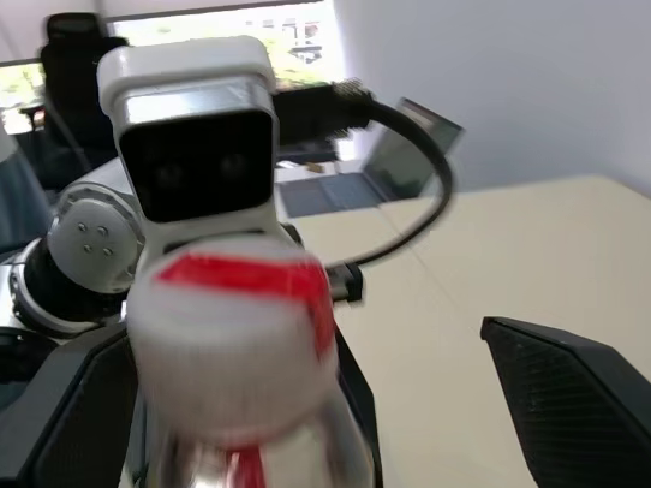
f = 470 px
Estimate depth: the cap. ~8.3 cm
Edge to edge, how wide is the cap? ~3.7 cm
